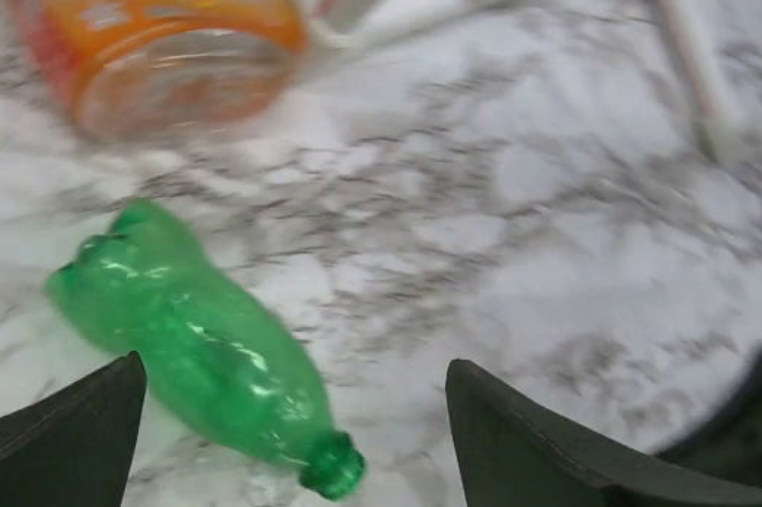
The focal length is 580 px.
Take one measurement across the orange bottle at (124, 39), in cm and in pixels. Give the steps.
Actual span: about 11.4 cm
Opposite edges: (24, 39), (304, 39)
Span in pixels = 304 - 24 = 280 px
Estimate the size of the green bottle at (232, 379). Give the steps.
Actual span: about 15.6 cm
Opposite edges: (92, 237), (346, 495)
Span in pixels = sqrt((346 - 92)^2 + (495 - 237)^2) = 362 px
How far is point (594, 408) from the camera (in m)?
0.407
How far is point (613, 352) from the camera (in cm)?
42.3
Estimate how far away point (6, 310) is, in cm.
24.4
